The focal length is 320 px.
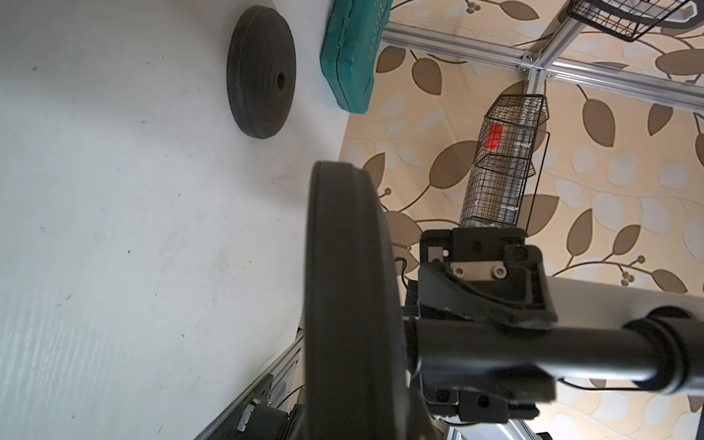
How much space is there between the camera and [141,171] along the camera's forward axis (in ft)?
0.697

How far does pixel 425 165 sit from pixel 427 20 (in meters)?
0.309

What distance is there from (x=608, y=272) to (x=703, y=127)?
0.383m

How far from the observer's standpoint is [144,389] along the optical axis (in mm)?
262

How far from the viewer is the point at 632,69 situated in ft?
2.241

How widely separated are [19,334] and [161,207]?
0.326 feet

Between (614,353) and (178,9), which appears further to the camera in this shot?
(178,9)

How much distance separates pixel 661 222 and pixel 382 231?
94.5 centimetres

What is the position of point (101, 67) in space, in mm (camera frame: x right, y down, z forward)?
(-130, -74, 173)

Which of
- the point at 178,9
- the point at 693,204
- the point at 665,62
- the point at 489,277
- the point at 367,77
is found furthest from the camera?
the point at 693,204

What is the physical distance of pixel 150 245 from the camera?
0.767 feet

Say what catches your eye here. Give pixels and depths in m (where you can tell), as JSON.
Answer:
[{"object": "green tool case", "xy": [354, 28], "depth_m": 0.459}, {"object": "black pole", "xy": [553, 358]}, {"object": "ridged black disc", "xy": [262, 72], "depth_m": 0.291}]

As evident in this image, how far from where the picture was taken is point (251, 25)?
273 mm

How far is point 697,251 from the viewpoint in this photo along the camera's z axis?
0.691 meters

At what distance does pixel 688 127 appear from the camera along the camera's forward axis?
70.6 cm

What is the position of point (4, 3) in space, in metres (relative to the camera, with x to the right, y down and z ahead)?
(-0.135, -0.079, 0.131)

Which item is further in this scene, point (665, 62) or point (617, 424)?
point (617, 424)

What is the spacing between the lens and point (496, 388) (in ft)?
0.427
